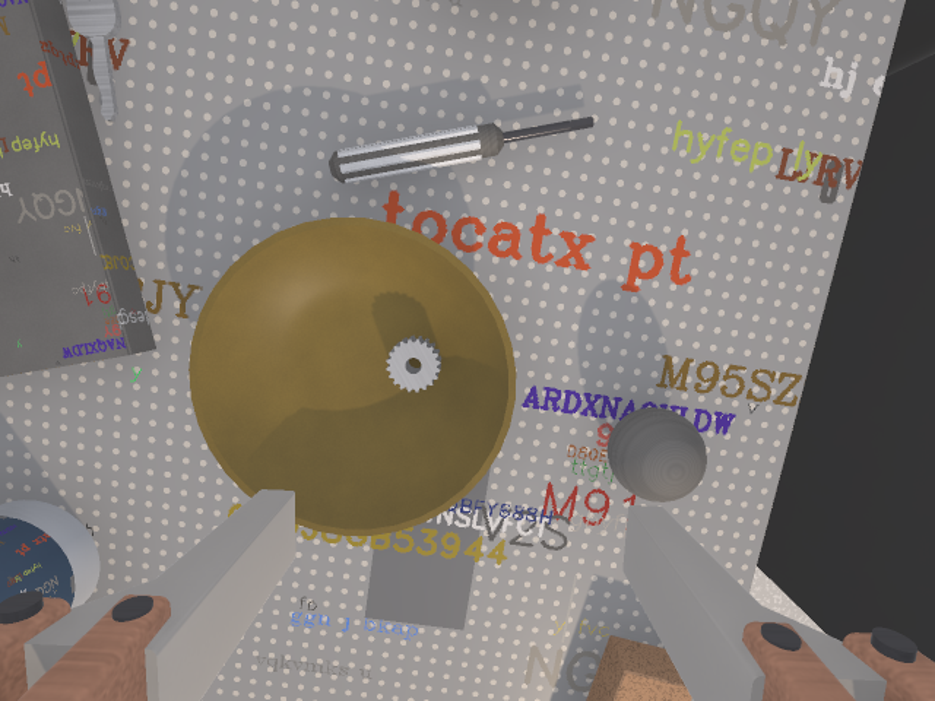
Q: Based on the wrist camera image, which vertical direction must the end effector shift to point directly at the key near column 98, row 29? Up.
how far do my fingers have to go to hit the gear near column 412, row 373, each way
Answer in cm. 2 cm to the left, 2 cm up, 10 cm forward.
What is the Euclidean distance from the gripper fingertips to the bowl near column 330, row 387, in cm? 12 cm.
